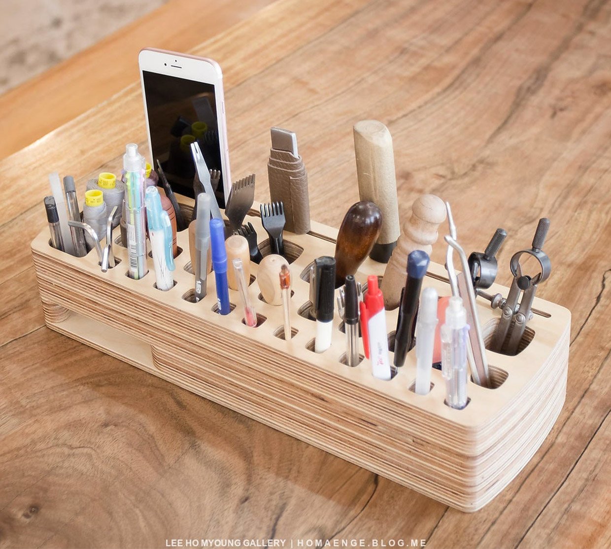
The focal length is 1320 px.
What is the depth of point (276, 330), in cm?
89.6
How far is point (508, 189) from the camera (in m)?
1.182
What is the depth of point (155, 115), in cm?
101.5
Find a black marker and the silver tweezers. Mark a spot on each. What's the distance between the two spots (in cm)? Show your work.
Black marker: pixel (410, 304), depth ≈ 84.2 cm
Silver tweezers: pixel (468, 301), depth ≈ 86.3 cm
Gap across the image ≈ 4.0 cm
Depth gap = 86.3 - 84.2 = 2.1 cm
Distance = √(gap across the image² + depth gap²) = √(4.0² + 2.1²) = 4.5 cm
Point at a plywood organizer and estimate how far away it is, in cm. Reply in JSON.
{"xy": [318, 378], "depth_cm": 87.1}
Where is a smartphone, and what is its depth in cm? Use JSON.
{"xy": [185, 117], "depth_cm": 100.0}
